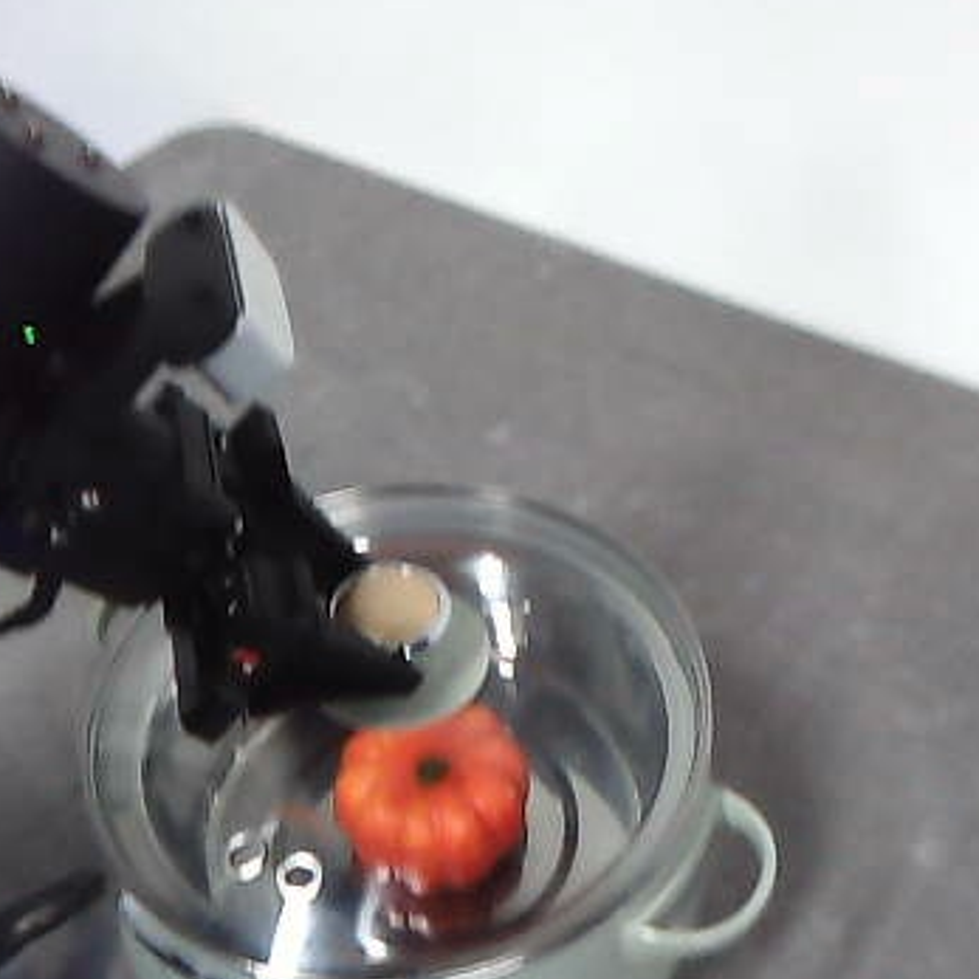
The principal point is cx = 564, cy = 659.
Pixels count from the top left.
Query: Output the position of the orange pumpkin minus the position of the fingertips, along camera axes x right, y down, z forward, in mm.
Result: -52, 30, 375
